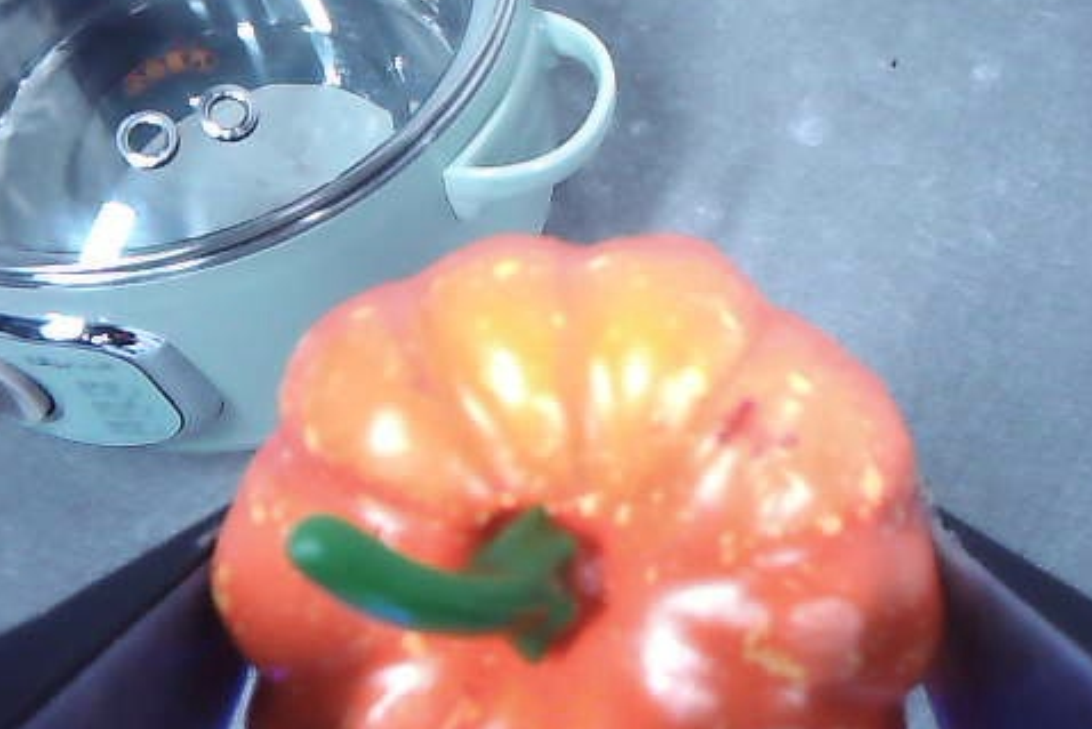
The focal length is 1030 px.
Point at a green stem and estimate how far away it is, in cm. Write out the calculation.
Position in the image: (508, 593)
Edge pixels: (318, 583), (563, 583)
Apparent size = 563 − 318 = 245 px
Real size ≈ 2.0 cm
Distance = focal length × real size ÷ apparent size = 1030 × 2.0 ÷ 245 = 8.4 cm
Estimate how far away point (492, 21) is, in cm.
31.8
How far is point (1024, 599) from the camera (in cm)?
8.8
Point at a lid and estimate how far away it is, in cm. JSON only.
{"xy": [147, 133], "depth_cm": 28.0}
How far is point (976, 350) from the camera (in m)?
0.410
